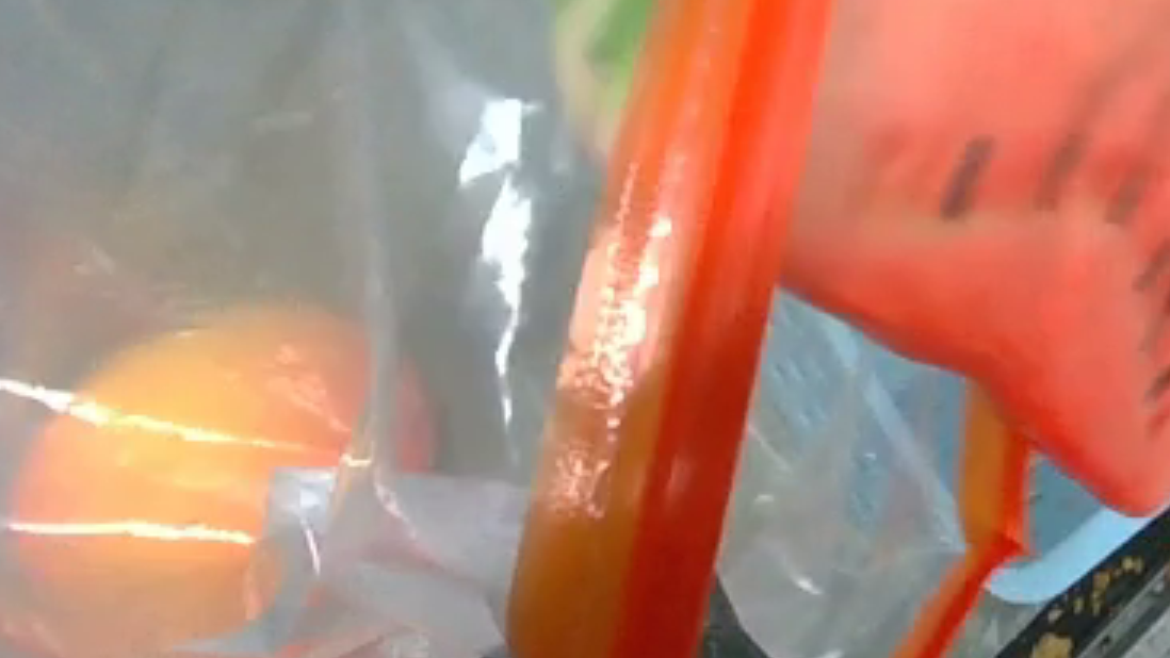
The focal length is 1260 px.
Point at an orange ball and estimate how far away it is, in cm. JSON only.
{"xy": [145, 483], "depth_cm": 31.3}
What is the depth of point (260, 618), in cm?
31.4
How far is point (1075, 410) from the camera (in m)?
0.16
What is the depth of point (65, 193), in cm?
31.2
